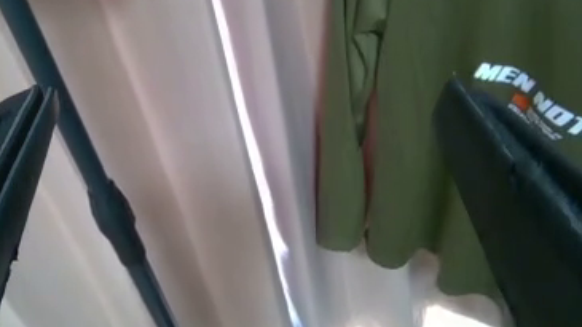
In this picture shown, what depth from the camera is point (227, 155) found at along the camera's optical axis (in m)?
0.690

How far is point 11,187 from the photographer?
0.117m

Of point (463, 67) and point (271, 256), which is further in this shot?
point (271, 256)

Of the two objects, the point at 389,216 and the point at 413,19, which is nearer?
the point at 413,19

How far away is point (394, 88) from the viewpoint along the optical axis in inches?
24.57

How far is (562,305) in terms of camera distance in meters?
0.119

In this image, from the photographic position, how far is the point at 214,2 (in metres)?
0.532

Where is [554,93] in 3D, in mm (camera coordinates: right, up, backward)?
(246, 69, -536)

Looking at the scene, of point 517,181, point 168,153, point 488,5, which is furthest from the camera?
point 168,153

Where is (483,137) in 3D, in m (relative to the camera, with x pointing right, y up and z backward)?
(0.050, 0.007, -0.148)

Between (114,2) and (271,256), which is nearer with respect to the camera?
(114,2)

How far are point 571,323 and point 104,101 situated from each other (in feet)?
1.896

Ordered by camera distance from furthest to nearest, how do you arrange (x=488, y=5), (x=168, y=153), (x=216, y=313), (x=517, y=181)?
1. (x=216, y=313)
2. (x=168, y=153)
3. (x=488, y=5)
4. (x=517, y=181)

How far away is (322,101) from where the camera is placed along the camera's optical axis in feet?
2.282

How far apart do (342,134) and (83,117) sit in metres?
0.335

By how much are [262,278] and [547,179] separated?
78.4cm

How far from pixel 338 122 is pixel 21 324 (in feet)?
1.820

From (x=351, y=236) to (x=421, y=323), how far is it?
471mm

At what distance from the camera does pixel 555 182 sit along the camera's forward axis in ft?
0.430

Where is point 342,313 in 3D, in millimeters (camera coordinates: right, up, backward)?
(96, -294, -1090)

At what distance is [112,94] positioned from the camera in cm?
61.7

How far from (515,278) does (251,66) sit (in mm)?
493

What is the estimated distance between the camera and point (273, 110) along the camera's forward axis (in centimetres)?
65.1
